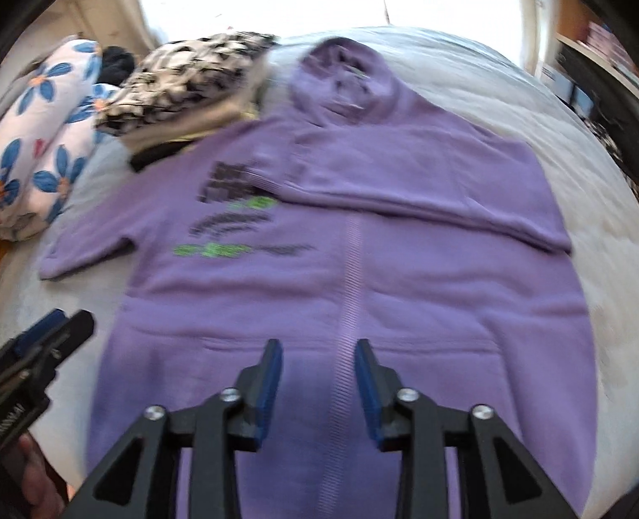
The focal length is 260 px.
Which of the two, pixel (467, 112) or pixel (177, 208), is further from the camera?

pixel (467, 112)

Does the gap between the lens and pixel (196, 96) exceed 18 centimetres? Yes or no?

yes

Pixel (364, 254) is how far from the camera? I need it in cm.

21.4 centimetres

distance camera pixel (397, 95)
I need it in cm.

32.9 centimetres

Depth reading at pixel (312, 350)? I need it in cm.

16.9 centimetres

